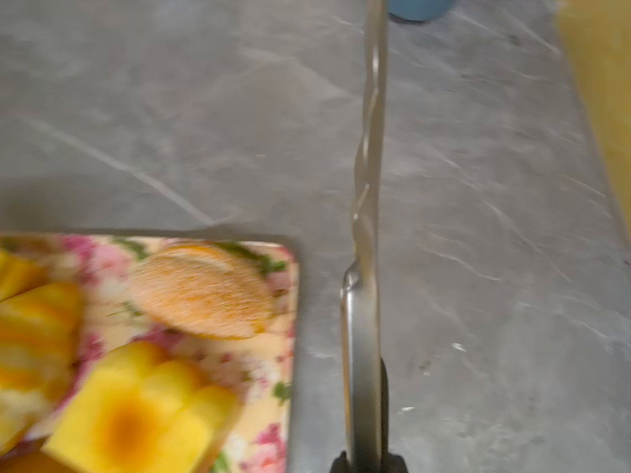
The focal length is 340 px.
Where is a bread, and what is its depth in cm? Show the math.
Location: (198, 288)
Opposite edges: (189, 333), (219, 247)
Apparent size = √((219 − 189)² + (333 − 247)²) = 91 px
Physical size ≈ 6.7 cm
Depth = focal length × physical size / apparent size = 340 × 6.7 / 91 = 25.0 cm
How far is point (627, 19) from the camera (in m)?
0.395
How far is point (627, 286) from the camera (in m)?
0.338
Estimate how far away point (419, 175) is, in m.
0.357
